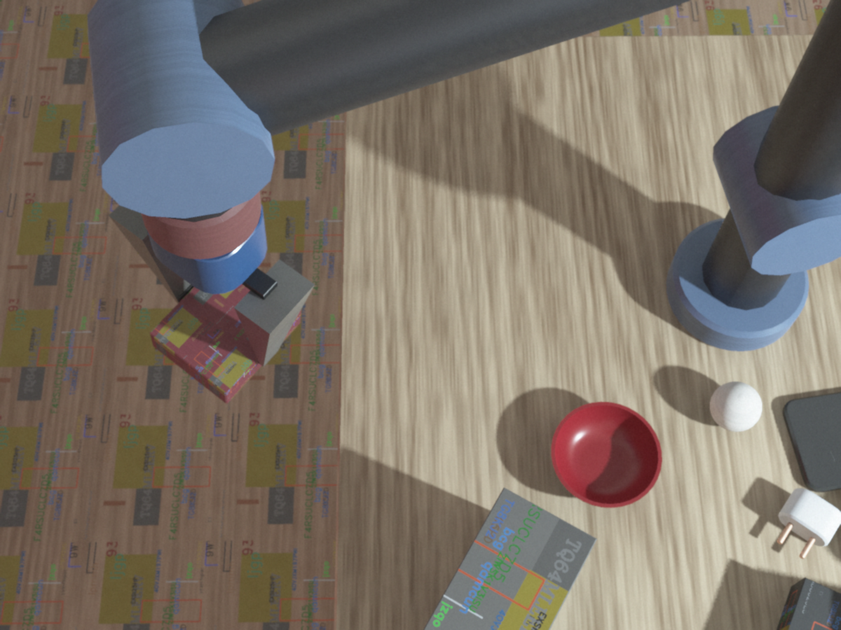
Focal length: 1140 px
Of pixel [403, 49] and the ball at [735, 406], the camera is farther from the ball at [735, 406].
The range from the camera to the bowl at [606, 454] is 90.3 centimeters.
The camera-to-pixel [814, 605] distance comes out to 82.3 centimeters.
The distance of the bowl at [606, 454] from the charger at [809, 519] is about 15.8 centimeters.
